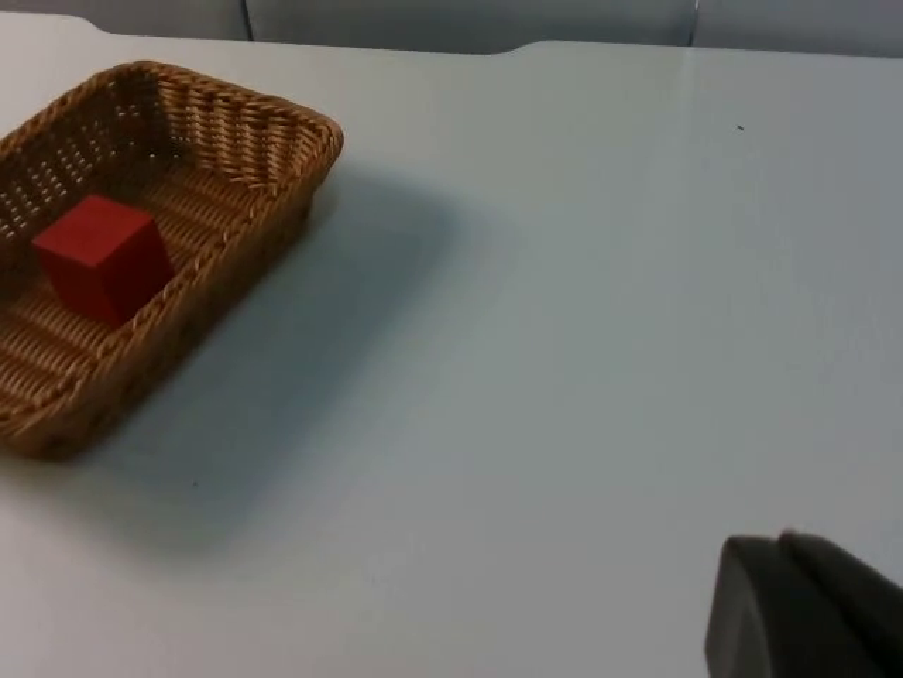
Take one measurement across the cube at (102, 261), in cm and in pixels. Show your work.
Physical span ≈ 7.6 cm
Edge pixels: (58, 297), (154, 221)
Span in the image = sqrt((154 - 58)^2 + (297 - 221)^2) = 122 px
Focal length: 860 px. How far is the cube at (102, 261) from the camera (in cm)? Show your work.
Depth = focal length * physical span / span in the image = 860 * 7.6 / 122 = 53.6 cm
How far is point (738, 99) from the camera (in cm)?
69.2
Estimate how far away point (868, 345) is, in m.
0.51
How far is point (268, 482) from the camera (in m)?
0.46
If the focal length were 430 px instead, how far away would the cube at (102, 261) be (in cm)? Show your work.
Depth = focal length * physical span / span in the image = 430 * 7.6 / 122 = 26.8 cm
